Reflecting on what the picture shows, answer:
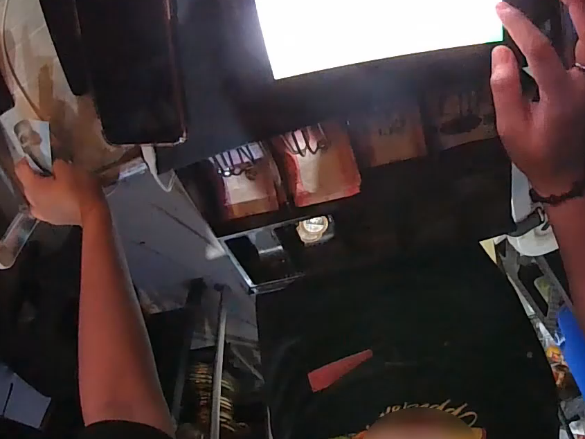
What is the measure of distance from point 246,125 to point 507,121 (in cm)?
19.1

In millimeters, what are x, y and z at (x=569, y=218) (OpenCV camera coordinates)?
(205, 4, 269)

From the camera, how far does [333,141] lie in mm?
403

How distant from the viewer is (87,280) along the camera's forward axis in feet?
1.259

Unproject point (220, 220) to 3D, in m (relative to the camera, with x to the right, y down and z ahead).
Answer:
(-0.078, 0.002, 0.452)

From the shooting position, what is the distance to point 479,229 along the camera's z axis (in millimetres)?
427

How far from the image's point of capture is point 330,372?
1.304ft

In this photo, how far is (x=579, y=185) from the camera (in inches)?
10.14

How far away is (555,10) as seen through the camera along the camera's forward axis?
22.5 centimetres

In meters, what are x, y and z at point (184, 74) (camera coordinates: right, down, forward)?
(-0.082, -0.101, 0.289)

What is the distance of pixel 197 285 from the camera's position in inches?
59.39

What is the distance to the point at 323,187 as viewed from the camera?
0.412m

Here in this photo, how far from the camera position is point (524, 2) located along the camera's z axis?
228 millimetres
